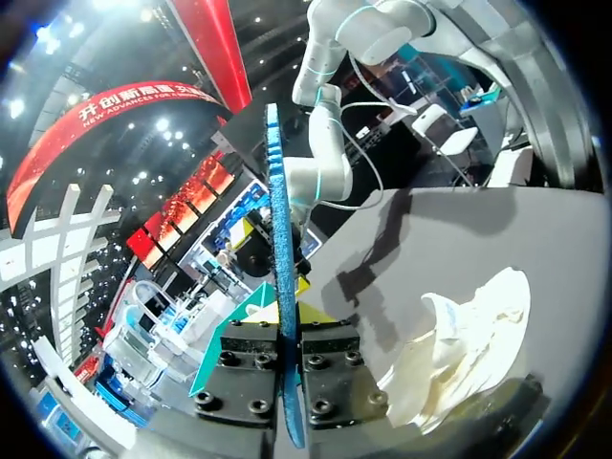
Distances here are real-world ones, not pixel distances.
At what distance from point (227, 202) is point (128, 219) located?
3636 mm

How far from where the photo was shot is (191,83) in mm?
3472

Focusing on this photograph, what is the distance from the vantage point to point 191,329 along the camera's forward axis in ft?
13.194

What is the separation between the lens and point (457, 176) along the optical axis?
57.63 inches

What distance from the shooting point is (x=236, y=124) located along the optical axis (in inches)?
81.82

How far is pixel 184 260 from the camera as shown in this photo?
225.47 inches

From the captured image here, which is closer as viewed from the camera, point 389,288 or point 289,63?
point 389,288

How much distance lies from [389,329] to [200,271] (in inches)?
249.45

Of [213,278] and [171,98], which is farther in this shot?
[213,278]

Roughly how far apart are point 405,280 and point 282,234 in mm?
396

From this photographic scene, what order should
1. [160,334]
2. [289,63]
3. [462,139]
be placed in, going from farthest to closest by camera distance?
[289,63]
[160,334]
[462,139]

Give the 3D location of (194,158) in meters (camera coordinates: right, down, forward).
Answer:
(-3.325, -2.242, 5.529)

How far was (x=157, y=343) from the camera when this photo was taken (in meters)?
3.662

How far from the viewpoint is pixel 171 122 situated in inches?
152.80

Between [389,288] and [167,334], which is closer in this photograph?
[389,288]

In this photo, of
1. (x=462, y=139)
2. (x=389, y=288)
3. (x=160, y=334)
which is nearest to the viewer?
(x=389, y=288)

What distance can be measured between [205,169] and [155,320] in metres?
4.715

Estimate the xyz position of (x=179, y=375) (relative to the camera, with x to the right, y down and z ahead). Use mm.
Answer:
(-3049, 3712, 3431)

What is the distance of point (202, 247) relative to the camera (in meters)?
5.834

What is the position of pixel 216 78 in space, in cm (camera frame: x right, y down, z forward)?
(-185.1, -335.0, 331.4)

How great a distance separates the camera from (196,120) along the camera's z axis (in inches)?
174.74

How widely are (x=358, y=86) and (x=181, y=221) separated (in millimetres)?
6021

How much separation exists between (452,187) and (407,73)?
2665 mm
